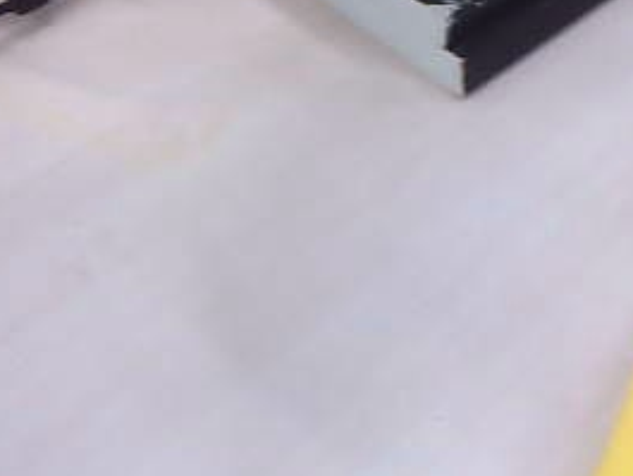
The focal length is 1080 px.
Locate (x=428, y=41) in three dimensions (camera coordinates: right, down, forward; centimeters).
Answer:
(6.2, -11.0, 60.6)

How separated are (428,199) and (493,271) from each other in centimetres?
5.7

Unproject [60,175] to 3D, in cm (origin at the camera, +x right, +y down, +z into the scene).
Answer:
(-13.0, -3.2, 59.2)

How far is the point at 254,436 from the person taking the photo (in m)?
0.486

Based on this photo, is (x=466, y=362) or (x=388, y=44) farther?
(x=388, y=44)

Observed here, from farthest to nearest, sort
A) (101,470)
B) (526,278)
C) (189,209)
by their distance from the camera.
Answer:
(189,209)
(526,278)
(101,470)

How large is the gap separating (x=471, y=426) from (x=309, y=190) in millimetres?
163

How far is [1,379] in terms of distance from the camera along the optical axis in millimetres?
515

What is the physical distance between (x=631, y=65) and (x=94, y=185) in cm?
31.2

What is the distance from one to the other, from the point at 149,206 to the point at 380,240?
0.393 ft

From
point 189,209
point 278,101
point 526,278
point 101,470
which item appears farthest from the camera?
point 278,101

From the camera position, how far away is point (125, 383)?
1.668 feet

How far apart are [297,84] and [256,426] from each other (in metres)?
0.221

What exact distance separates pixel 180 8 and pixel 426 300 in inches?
10.29

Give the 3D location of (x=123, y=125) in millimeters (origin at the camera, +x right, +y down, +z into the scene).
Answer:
(-103, -61, 614)

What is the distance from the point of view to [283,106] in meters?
0.618

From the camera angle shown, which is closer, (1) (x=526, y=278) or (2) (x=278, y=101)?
(1) (x=526, y=278)

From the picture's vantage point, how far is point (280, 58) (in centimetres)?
64.3

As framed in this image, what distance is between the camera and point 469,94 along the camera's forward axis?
61.7cm

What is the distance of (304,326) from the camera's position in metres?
0.521

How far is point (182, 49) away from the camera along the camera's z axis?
653mm

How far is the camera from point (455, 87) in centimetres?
61.3

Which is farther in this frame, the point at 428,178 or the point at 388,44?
the point at 388,44
